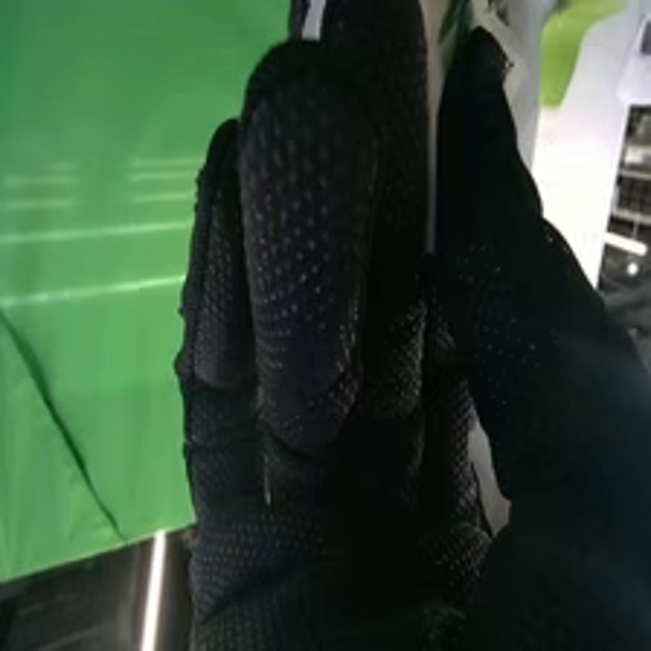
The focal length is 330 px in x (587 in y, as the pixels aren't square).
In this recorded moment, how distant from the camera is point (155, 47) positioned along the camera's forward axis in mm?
956

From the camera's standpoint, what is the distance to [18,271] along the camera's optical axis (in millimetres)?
988

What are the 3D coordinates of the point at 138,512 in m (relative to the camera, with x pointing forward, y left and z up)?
(1.283, 0.751, -0.420)

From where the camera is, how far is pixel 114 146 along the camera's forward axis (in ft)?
3.234

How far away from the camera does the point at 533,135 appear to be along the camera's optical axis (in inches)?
96.47

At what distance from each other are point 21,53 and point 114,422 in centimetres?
68.2

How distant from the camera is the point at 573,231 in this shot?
269.6cm

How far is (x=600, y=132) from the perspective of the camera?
2.539 meters

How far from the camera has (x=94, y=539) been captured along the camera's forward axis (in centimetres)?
124.1

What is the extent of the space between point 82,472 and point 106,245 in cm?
49.7

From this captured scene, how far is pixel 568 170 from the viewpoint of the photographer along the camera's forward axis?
2537 mm

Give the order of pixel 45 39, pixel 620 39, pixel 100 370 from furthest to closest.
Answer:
pixel 620 39 > pixel 100 370 > pixel 45 39

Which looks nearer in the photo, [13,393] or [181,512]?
[13,393]

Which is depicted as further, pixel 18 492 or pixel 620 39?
pixel 620 39

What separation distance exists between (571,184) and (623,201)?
3.020 metres

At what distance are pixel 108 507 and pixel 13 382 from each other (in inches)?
15.32

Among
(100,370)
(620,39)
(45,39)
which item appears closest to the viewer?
(45,39)

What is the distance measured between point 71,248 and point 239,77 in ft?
1.991

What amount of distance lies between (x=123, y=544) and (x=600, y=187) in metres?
3.524

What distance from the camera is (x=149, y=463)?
1.255 meters

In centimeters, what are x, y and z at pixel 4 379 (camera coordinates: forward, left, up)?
(103.1, 102.6, -9.9)

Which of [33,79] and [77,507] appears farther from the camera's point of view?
[77,507]

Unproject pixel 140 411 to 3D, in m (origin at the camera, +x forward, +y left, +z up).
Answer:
(1.201, 0.691, -0.182)
